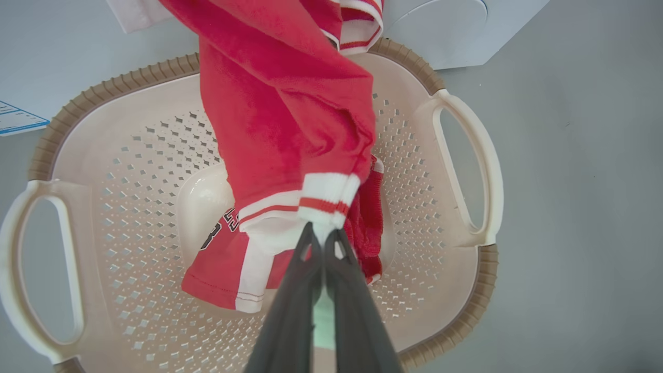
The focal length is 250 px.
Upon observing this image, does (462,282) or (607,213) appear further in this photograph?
(607,213)

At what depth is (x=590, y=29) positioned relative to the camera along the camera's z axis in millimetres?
363

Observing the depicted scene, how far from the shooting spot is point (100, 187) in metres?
0.19

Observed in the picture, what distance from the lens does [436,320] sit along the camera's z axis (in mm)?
171

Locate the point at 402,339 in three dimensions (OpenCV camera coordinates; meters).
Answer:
(0.048, 0.108, 0.170)

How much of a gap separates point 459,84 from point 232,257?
0.34m

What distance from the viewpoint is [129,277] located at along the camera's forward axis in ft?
0.65

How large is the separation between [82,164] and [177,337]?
0.15 meters

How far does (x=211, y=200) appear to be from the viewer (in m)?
0.28

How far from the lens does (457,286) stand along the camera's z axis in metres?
0.18

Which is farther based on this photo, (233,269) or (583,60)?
(583,60)

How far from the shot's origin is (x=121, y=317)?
0.594ft

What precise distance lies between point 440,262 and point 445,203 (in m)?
0.05

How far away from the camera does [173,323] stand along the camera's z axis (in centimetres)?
20.5

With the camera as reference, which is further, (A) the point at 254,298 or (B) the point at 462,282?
(A) the point at 254,298

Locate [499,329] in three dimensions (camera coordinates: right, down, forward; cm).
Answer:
(19.1, 16.8, 28.0)

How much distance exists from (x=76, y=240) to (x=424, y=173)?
262mm
